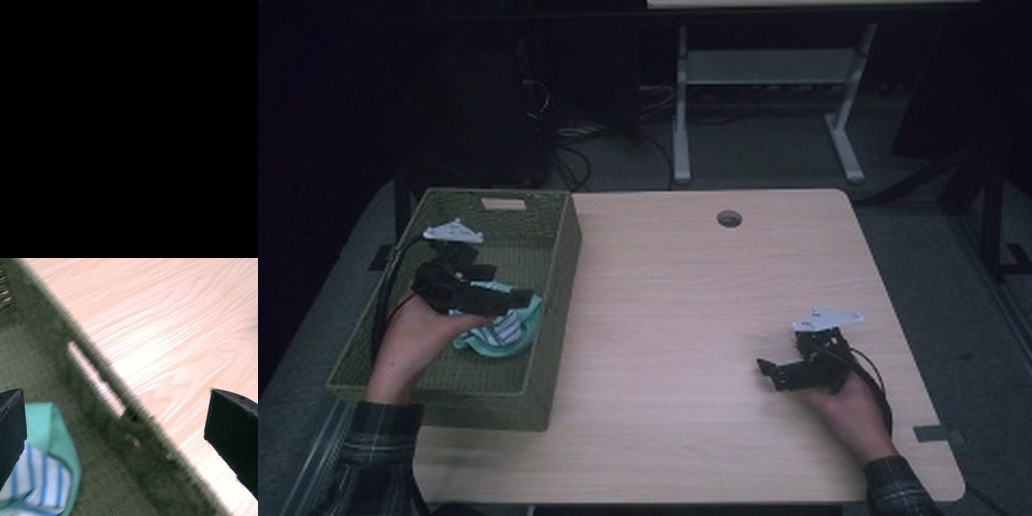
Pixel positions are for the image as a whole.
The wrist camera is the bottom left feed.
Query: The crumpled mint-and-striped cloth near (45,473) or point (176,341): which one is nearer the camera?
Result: The crumpled mint-and-striped cloth near (45,473) is the nearer one.
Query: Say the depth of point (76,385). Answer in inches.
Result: Its depth is about 9.4 in.
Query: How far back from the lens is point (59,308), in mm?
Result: Roughly 175 mm.
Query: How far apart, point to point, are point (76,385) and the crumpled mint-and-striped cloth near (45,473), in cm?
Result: About 9.2 cm, straight-line.
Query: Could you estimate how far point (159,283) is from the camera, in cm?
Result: Roughly 40.6 cm.
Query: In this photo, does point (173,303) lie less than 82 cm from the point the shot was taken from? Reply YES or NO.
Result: YES.
